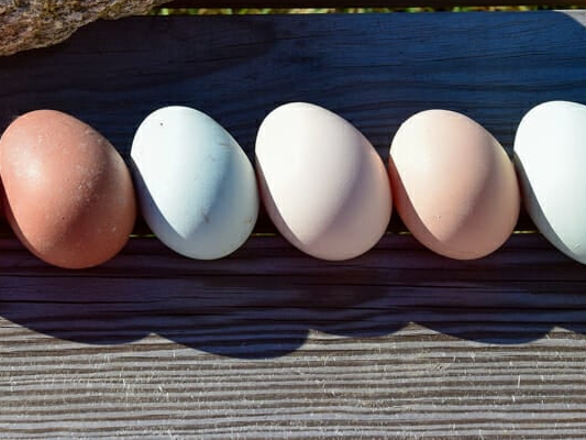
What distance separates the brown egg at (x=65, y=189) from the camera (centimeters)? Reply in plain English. The distance from the camera to the brown egg at (x=65, y=189) is 39.6 cm.
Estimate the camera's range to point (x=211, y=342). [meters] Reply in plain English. From the lens, point (x=211, y=342) is about 0.429 m away.
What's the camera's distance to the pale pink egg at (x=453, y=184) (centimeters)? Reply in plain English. The distance from the camera to the pale pink egg at (x=453, y=184) is 40.5 cm.
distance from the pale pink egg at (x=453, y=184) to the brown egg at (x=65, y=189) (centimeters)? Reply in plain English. The distance from the pale pink egg at (x=453, y=184) to the brown egg at (x=65, y=189) is 12.7 cm.
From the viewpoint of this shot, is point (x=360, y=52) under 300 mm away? no
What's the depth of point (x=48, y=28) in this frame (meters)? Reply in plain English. Point (x=48, y=28) has a depth from the camera of 0.421 m.
